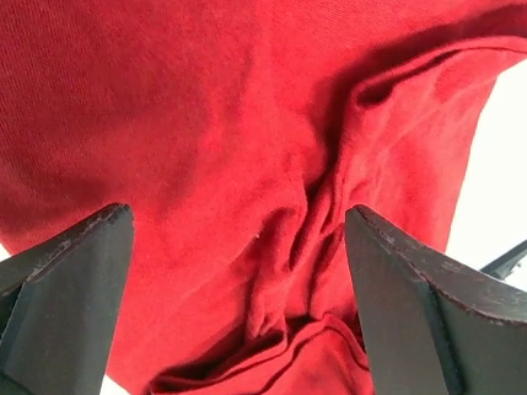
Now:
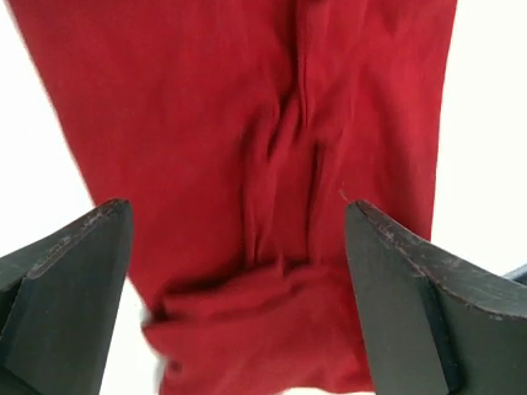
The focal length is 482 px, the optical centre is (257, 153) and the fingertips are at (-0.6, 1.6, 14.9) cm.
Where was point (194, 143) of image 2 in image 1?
[201, 254]
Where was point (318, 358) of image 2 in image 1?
out of view
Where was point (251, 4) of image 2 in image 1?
[286, 99]
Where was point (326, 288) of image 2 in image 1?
[326, 336]
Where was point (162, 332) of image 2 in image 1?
out of view
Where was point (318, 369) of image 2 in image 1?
out of view
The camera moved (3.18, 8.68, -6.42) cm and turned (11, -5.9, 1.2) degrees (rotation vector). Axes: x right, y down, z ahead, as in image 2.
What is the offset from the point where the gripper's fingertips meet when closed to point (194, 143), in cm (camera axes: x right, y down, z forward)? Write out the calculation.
Match in image 1: (201, 254)
Lens distortion: small
Without the rotation = (201, 254) rotated by (-11, 5.9, -1.2) degrees = (252, 356)
Shift in y = 356 - 143 = 213 px
Pixels from centre = 356 - 153 = 203 px
Depth = (focal length × move down - pixels from centre × move ahead) / shift = (482 × 8.68 - 203 × (-6.42)) / 213 = (4183.76 - (-1303.26)) / 213 = 5487.02 / 213 = 25.8 cm
Right of the camera = (x - centre x) × depth / focal length = (194 - 257) × 25.8 / 482 = -3.4 cm
Down from the camera = (y - centre y) × depth / focal length = (143 - 153) × 25.8 / 482 = -0.5 cm
Offset = (right, down, depth) - fingertips = (-3.4, -0.5, 25.8) - (-0.6, 1.6, 14.9) = (-2.8, -2.1, 10.9) cm
Between the fingers? no
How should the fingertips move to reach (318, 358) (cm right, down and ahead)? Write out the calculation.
Match in image 1: out of view, so can't triangulate
Depth by eye ≈ 35.3 cm
Right of the camera = (x - centre x) × depth / focal length = (318 - 257) × 35.3 / 482 = 4.5 cm
Down from the camera = (y - centre y) × depth / focal length = (358 - 153) × 35.3 / 482 = 15.0 cm
Offset = (right, down, depth) - fingertips = (4.5, 15.0, 35.3) - (-0.6, 1.6, 14.9) = (5.1, 13.4, 20.4) cm
Between the fingers? no
